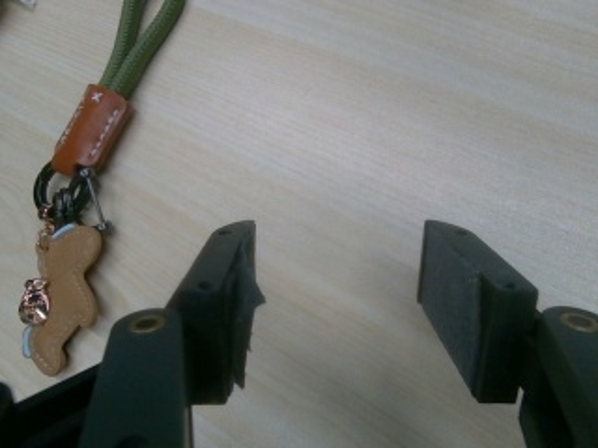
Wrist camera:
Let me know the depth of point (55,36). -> 19.7 centimetres
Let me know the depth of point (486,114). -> 13.5 centimetres
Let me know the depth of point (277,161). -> 15.2 centimetres
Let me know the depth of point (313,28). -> 16.0 centimetres
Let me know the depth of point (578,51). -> 13.1 centimetres
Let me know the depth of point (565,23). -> 13.4 centimetres
